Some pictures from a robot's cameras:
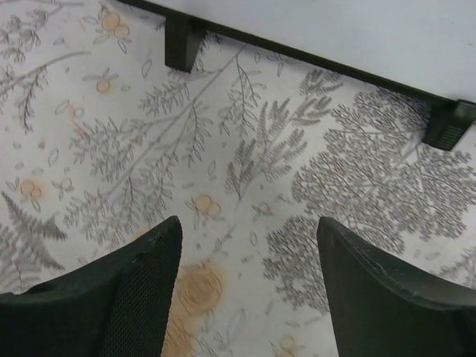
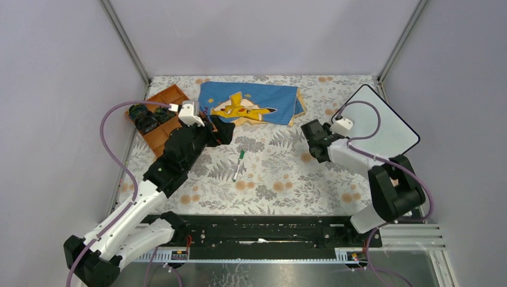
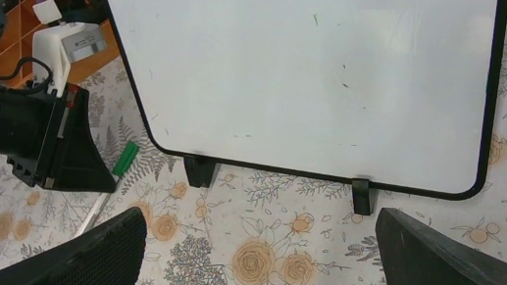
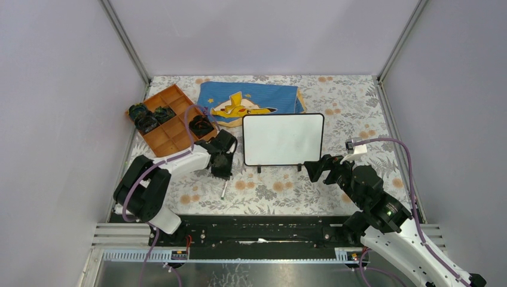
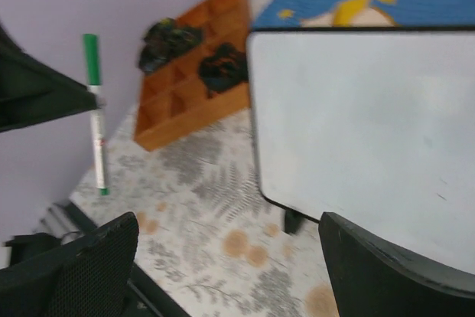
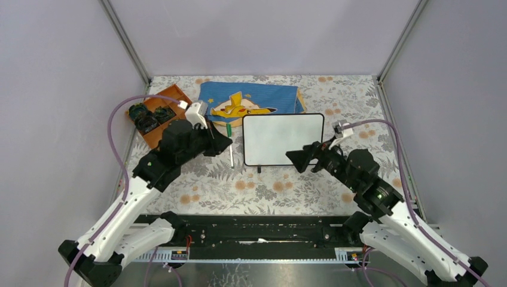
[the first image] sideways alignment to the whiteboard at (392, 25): Right 7 centimeters
